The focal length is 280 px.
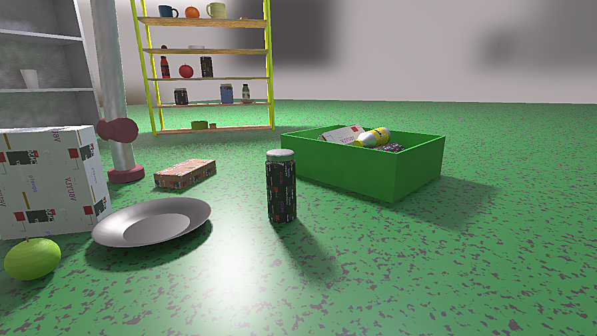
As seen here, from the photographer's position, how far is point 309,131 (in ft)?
3.210

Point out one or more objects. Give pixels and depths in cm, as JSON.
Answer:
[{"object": "plate", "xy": [151, 222], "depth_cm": 57.1}, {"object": "box", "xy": [184, 173], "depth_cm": 77.3}, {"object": "jar", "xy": [281, 185], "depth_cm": 53.4}]

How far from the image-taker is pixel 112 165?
1.015 m

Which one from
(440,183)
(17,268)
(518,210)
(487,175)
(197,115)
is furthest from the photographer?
(197,115)

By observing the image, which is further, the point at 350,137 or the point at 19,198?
the point at 350,137

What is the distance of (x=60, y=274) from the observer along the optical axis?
1.383ft

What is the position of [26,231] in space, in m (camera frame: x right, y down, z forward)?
(-0.516, 0.119, 0.523)

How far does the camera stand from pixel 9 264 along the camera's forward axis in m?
0.383

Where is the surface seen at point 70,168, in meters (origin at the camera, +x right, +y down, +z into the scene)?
(-0.420, 0.001, 0.508)

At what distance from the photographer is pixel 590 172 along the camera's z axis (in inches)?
33.29

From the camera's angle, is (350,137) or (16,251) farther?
(350,137)

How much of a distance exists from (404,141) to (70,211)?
88.8cm

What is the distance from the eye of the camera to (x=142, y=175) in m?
0.860

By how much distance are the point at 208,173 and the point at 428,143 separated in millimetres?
652

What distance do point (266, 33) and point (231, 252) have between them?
165.8 cm

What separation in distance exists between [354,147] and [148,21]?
4.925 feet

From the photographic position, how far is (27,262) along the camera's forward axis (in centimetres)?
38.8

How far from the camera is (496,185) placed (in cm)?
75.5
